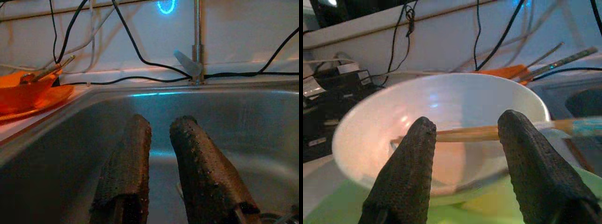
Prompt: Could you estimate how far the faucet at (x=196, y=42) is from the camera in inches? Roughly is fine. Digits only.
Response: 16

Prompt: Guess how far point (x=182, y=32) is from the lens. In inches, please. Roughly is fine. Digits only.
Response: 18

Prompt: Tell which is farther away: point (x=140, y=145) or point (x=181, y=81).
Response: point (x=181, y=81)

